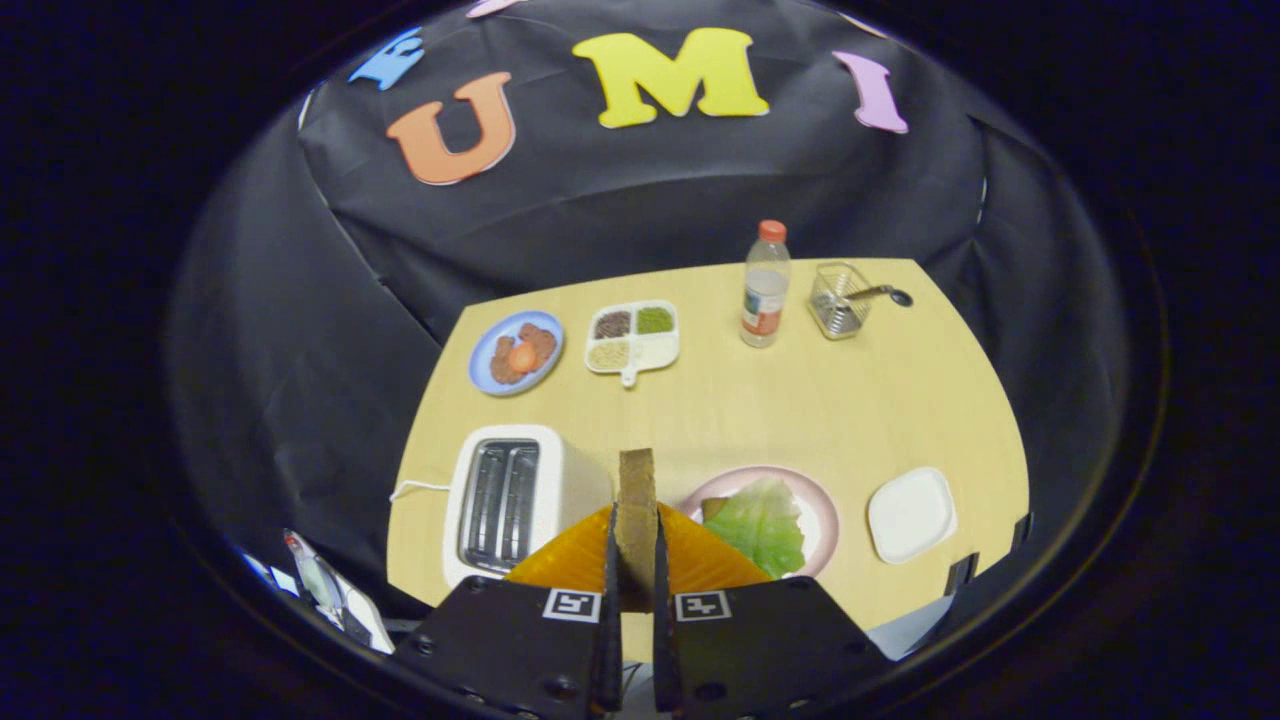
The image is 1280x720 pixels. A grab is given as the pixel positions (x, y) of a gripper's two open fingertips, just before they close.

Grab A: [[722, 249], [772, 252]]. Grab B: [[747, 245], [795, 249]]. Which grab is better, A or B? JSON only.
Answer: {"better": "B", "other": "slips"}

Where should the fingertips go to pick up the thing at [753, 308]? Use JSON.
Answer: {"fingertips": [[743, 237], [793, 255]]}

